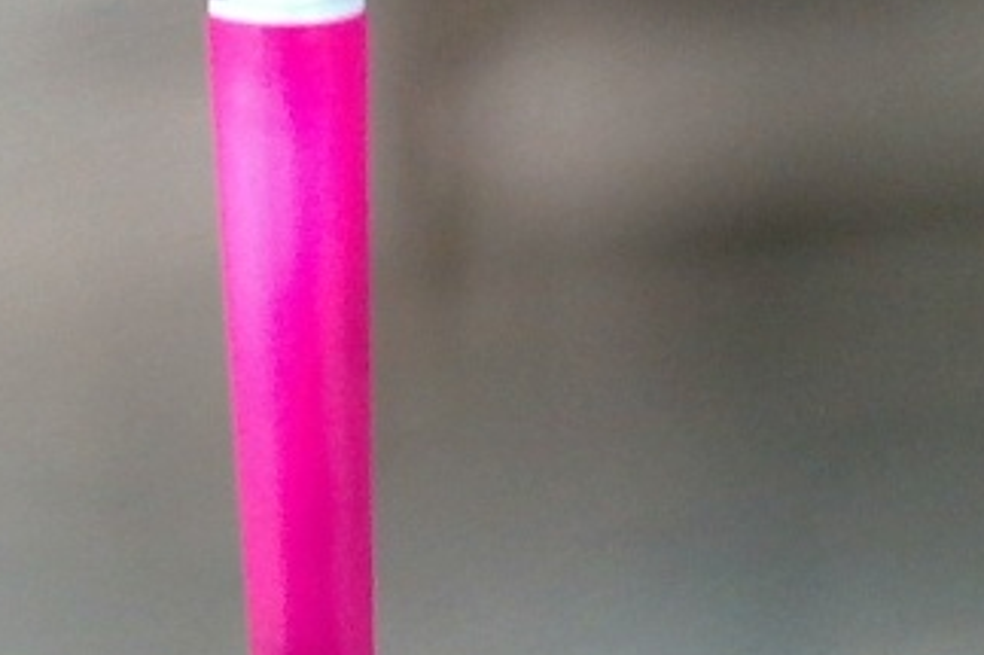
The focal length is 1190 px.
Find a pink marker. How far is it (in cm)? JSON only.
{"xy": [284, 22], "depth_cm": 10.8}
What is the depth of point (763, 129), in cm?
14.6
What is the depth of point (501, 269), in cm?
16.1
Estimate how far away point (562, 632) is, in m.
0.189
